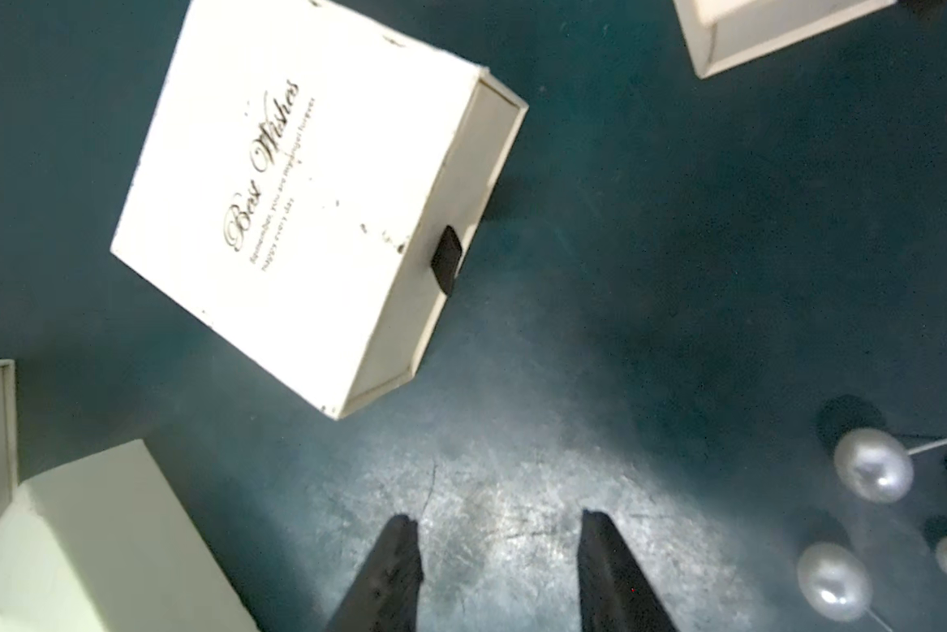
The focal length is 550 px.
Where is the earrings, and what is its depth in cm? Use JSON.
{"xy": [831, 581], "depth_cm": 11.6}
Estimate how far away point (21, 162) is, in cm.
21.2
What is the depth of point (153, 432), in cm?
18.9
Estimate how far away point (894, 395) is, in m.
0.119
